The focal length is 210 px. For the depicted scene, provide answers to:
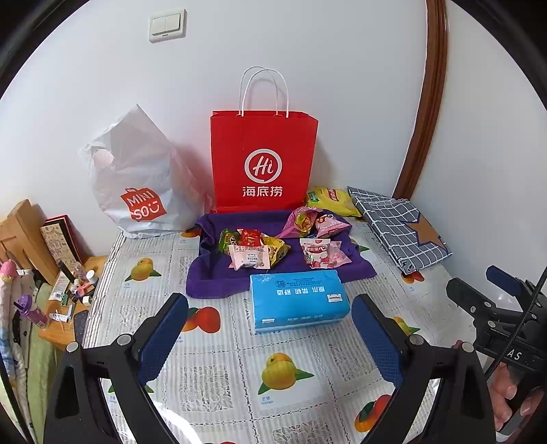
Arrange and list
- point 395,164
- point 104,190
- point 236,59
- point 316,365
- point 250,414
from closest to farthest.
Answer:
point 250,414, point 316,365, point 104,190, point 236,59, point 395,164

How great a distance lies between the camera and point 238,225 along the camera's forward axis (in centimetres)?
51.8

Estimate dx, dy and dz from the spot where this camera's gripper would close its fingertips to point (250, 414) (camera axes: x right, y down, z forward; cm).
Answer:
(-2.8, 21.1, 8.3)

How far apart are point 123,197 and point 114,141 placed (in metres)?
0.153

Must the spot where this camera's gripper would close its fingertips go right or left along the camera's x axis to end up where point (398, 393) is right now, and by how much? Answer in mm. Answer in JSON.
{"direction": "right", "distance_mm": 40}

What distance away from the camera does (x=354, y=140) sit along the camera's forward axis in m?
0.578

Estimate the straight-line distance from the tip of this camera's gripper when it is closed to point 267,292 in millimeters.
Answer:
192

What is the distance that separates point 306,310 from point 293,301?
2.5 centimetres

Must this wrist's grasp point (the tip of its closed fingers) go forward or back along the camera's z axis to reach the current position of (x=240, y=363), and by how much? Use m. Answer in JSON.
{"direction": "forward", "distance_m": 0.148}

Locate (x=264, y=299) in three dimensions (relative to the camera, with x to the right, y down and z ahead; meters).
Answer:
(-0.008, 0.093, 0.307)

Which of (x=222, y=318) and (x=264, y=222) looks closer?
(x=222, y=318)

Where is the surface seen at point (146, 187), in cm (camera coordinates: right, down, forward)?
(-25.2, -10.2, 36.9)

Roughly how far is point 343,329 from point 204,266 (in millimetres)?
283

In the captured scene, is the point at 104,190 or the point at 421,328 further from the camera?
the point at 104,190

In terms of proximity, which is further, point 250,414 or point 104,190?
point 104,190

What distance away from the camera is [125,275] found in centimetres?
37.3

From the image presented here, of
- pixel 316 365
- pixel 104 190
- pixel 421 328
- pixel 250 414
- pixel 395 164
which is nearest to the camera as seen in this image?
pixel 250 414

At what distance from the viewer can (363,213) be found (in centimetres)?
55.0

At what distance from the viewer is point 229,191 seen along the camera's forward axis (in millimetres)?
480

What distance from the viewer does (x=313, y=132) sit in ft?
1.338

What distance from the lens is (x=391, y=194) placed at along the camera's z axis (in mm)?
749

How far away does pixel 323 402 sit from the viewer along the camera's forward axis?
0.752 ft

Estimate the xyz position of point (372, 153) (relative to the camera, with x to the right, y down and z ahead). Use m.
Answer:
(0.348, -0.286, 0.619)

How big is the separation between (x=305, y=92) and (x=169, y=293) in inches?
22.87

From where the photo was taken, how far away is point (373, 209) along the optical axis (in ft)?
1.835

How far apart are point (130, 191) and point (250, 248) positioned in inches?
11.27

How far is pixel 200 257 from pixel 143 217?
179mm
